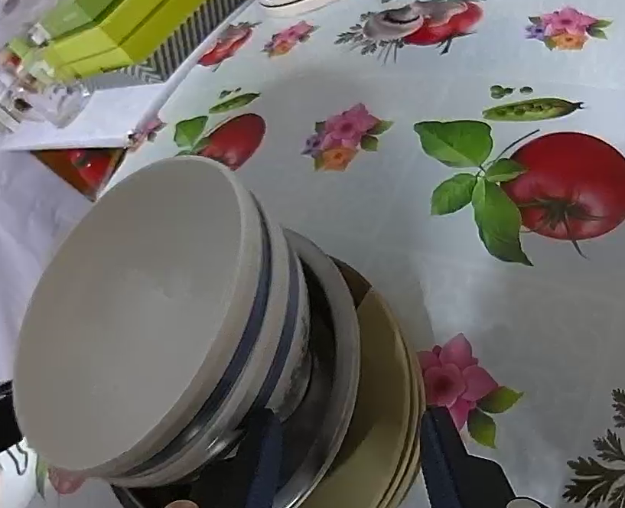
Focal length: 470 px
Input: What's the camera's distance to the spot at pixel 301,124? (in centimeters)
Output: 32.1 cm.
Input: What's the camera's distance to the spot at pixel 80,156? (in centimeters)
Output: 96.6 cm.
Input: What's the camera's distance to the spot at pixel 434,219? (in centimeters)
Output: 22.7 cm.
Input: What's the camera's distance to the spot at pixel 425,131? (in centimeters)
Output: 26.1 cm.
Input: What's the camera's distance to the spot at pixel 418,414? (in centimeters)
Output: 16.2 cm.
Input: What's the camera's distance to the spot at pixel 63,451? (in centimeters)
Output: 11.5 cm.
